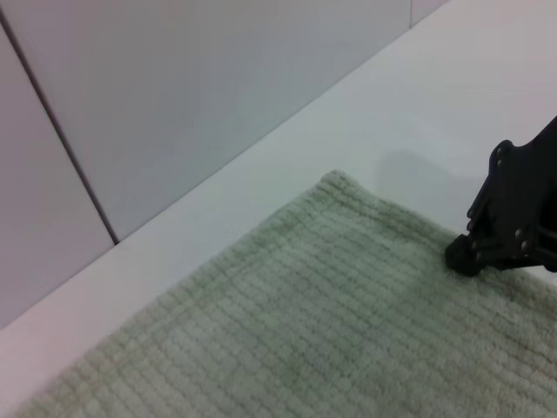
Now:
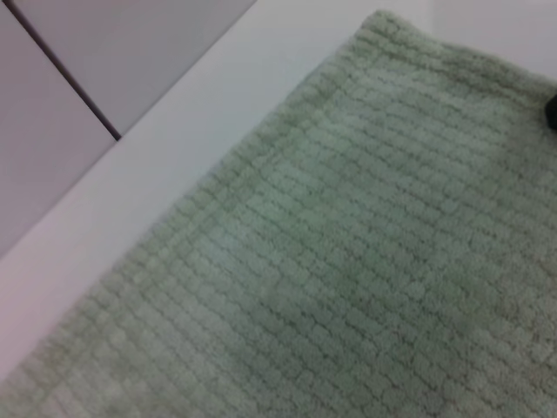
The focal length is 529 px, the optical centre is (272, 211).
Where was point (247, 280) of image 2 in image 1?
[209, 366]
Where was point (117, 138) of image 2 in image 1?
[115, 243]
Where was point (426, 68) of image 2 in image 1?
[367, 215]
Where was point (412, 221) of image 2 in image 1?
[346, 329]
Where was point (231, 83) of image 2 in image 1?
[215, 209]
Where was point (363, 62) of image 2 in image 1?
[320, 205]
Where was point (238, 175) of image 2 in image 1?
[213, 280]
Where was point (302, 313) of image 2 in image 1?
[251, 397]
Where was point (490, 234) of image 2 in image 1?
[404, 345]
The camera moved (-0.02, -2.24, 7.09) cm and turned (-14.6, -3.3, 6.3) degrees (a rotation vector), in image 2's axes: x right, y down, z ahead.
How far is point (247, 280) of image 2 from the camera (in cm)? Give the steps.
In image 1: (209, 366)
Lens distortion: small
Corrected for the turn = (209, 366) rotated by (14.6, 3.3, -6.3) degrees = (251, 231)
Disparity in y = 231 − 280 = -49 px
Pixels from centre = 231 − 211 = 20 px
Depth = (focal length × move down − pixels from centre × move ahead) / disparity = (529 × (-2.24) − 20 × 7.09) / (-49) = (-1184.96 − 141.8) / (-49) = -1326.76 / (-49) = 27.1 cm
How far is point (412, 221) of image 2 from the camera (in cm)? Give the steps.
In image 1: (346, 329)
Lens distortion: small
Corrected for the turn = (346, 329) rotated by (14.6, 3.3, -6.3) degrees = (381, 183)
Disparity in y = 183 − 221 = -38 px
Pixels from centre = 183 − 211 = -28 px
Depth = (focal length × move down − pixels from centre × move ahead) / disparity = (529 × (-2.24) − (-28) × 7.09) / (-38) = (-1184.96 − (-198.52)) / (-38) = -986.44 / (-38) = 26.0 cm
